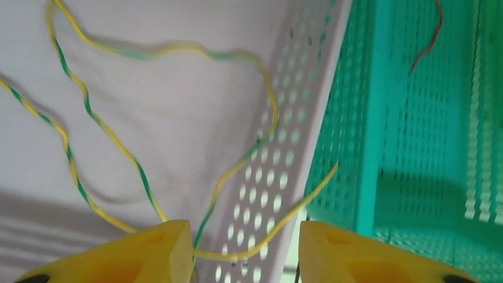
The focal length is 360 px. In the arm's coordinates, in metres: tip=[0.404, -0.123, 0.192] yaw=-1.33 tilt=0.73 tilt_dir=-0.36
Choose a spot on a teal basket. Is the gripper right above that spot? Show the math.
Teal basket: pixel (430, 144)
Going straight down, the gripper lands at: (129, 182)
Offset right in the image ≈ 0.306 m
Offset up in the image ≈ 0.029 m
Image right, in the arm's axes = (cos(yaw), sin(yaw)) = (cos(-1.33), sin(-1.33)) = (0.238, -0.971)
Image up, in the arm's axes = (-sin(yaw), cos(yaw)) = (0.971, 0.238)
Move = offset right × image right + offset up × image up = 0.306 × (0.238, -0.971) + 0.029 × (0.971, 0.238) = (0.101, -0.290) m
Goal = tip + move = (0.404, -0.123) + (0.101, -0.290) = (0.505, -0.413) m
Length of the move = √(0.101² + (-0.290)²) = 0.307 m
Lined up (within 0.02 m)? 0.307 ≥ 0.02, so no
